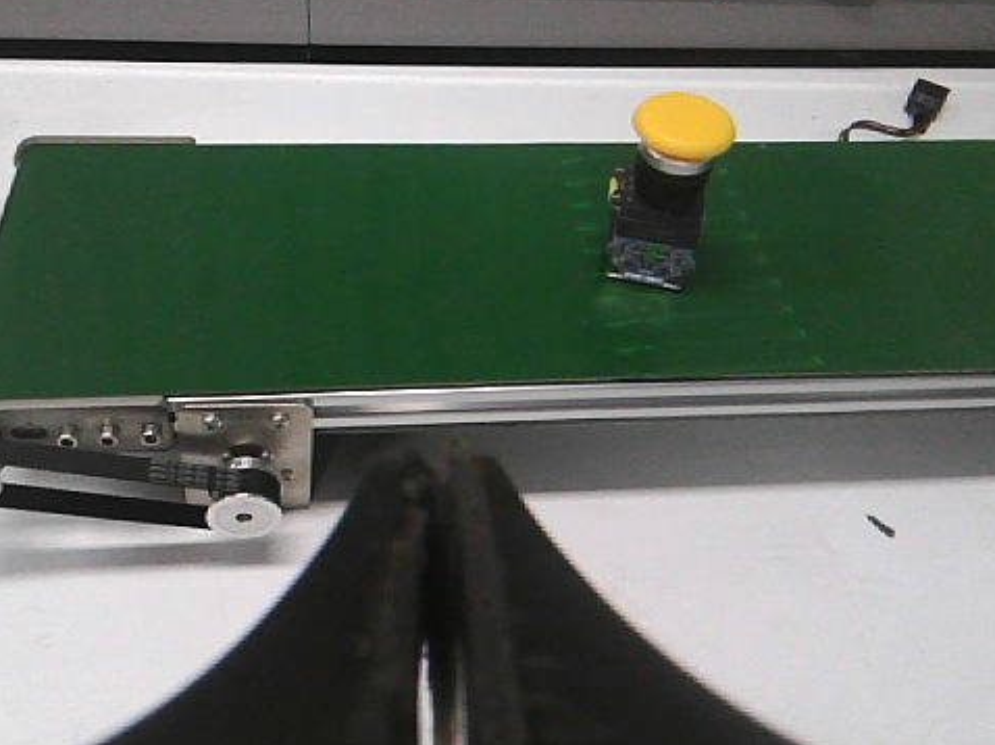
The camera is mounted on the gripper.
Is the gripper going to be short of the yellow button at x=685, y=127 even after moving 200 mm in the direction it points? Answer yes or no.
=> yes
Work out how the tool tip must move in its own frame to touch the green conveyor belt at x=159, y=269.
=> The gripper should go 106 mm to the left, 65 mm down and 298 mm forward.
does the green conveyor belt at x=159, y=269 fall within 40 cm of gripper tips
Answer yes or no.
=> yes
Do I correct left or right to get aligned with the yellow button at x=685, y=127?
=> For the yellow button at x=685, y=127, it's right.
